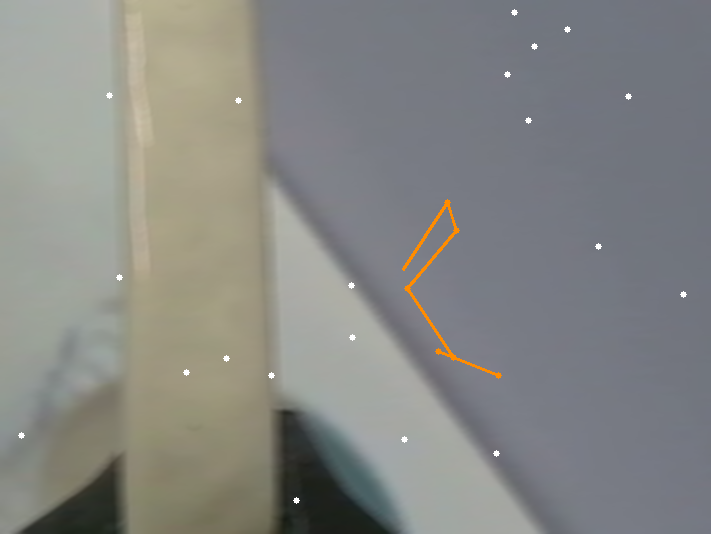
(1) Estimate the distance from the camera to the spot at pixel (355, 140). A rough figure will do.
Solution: Approximately 636 millimeters.
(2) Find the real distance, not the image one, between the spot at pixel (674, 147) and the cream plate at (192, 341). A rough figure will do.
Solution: Approximately 464 millimeters.
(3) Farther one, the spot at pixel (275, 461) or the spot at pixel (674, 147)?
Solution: The spot at pixel (674, 147).
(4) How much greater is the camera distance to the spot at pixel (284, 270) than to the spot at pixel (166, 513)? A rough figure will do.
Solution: Approximately 601 millimeters.
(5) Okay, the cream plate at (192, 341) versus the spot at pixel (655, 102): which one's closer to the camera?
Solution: The cream plate at (192, 341).
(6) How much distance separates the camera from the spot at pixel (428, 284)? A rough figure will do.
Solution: Approximately 663 millimeters.
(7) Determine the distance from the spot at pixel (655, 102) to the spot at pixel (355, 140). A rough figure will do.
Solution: Approximately 204 millimeters.
